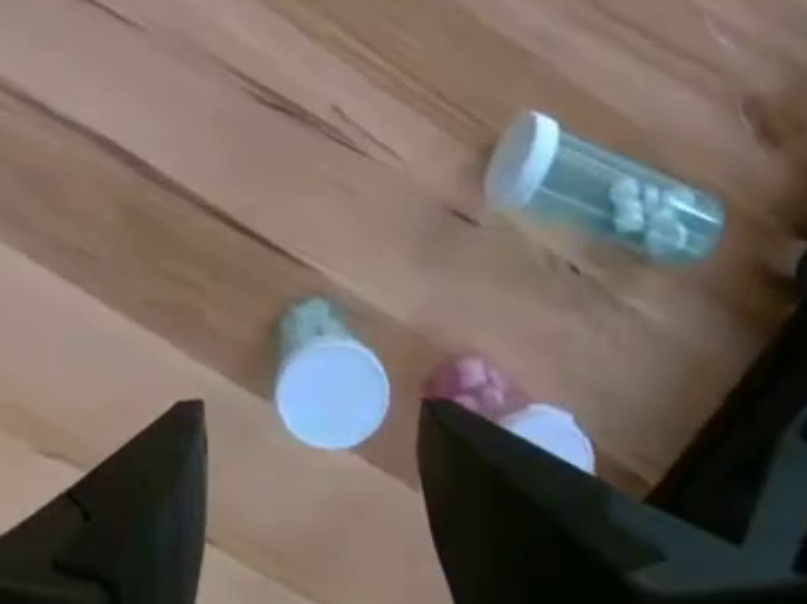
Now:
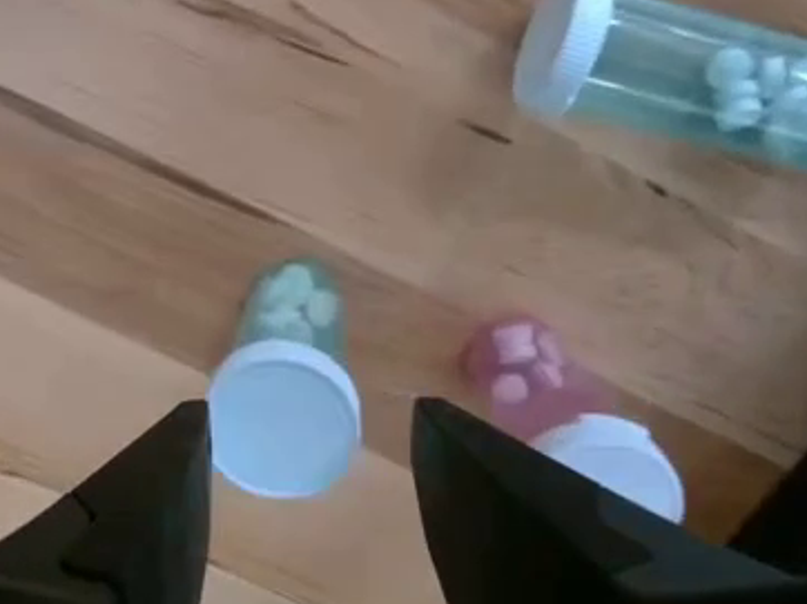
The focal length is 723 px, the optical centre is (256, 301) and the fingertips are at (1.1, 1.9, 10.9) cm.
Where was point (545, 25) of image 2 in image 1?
[508, 148]
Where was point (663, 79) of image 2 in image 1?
[583, 193]
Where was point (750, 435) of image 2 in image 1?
[630, 457]
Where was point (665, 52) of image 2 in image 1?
[586, 175]
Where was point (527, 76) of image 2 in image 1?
[495, 181]
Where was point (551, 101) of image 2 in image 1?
[512, 200]
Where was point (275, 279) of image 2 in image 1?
[301, 308]
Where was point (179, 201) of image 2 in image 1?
[232, 242]
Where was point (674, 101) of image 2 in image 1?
[589, 209]
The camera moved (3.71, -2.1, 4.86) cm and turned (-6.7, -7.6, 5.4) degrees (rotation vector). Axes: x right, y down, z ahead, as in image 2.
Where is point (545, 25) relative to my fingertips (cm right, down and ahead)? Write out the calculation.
In image 1: (508, 148)
Lens distortion: small
Without the rotation = (508, 148) rotated by (6.7, 7.6, -5.4) degrees = (611, 15)
Parallax in x = 611 - 545 = 66 px
Pixels from centre = 611 - 256 = 355 px
Depth = (focal length · move right - pixels from centre · move ahead) / parallax = (723 · 3.71 - 355 · 4.86) / 66 = (2682.33 - 1725.3) / 66 = 957.03 / 66 = 14.5 cm
Right of the camera = (x - centre x) · depth / focal length = (545 - 256) · 14.5 / 723 = 5.8 cm
Down from the camera = (y - centre y) · depth / focal length = (25 - 301) · 14.5 / 723 = -5.5 cm
From the fingertips = (right, down, depth) - fingertips = (5.8, -5.5, 14.5) - (1.1, 1.9, 10.9) = (4.7, -7.4, 3.6) cm
Would closing now pinch that exact spot? no
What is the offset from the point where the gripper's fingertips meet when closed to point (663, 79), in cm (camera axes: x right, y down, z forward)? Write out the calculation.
In image 1: (583, 193)
Lens distortion: small
Without the rotation = (583, 193) rotated by (6.7, 7.6, -5.4) degrees = (701, 54)
Parallax in x = 701 - 663 = 38 px
Pixels from centre = 701 - 256 = 445 px
Depth = (focal length · move right - pixels from centre · move ahead) / parallax = (723 · 3.71 - 445 · 4.86) / 38 = (2682.33 - 2162.7) / 38 = 519.63 / 38 = 13.7 cm
Right of the camera = (x - centre x) · depth / focal length = (663 - 256) · 13.7 / 723 = 7.7 cm
Down from the camera = (y - centre y) · depth / focal length = (79 - 301) · 13.7 / 723 = -4.2 cm
From the fingertips = (right, down, depth) - fingertips = (7.7, -4.2, 13.7) - (1.1, 1.9, 10.9) = (6.6, -6.1, 2.8) cm
Would closing now pinch that exact spot? no
